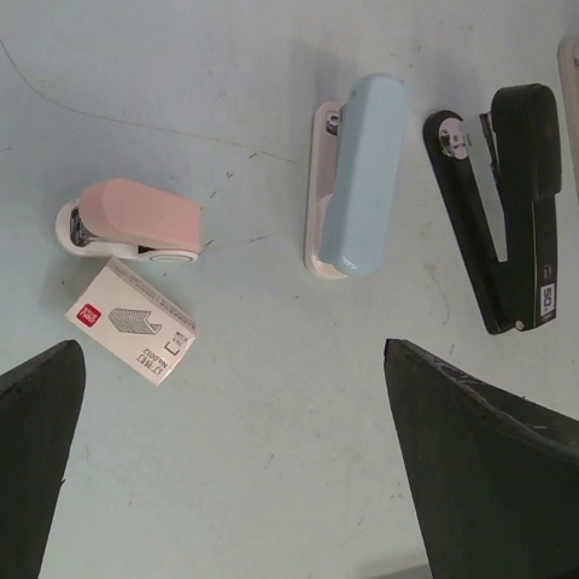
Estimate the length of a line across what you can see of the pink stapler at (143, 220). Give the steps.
Physical size ≈ 6.6 cm
Endpoints: (58, 214), (199, 224)
Size in the image = √((199 − 58)² + (224 − 214)²) = 141 px
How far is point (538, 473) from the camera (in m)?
0.074
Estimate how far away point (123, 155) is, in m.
0.262
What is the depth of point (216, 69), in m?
0.288
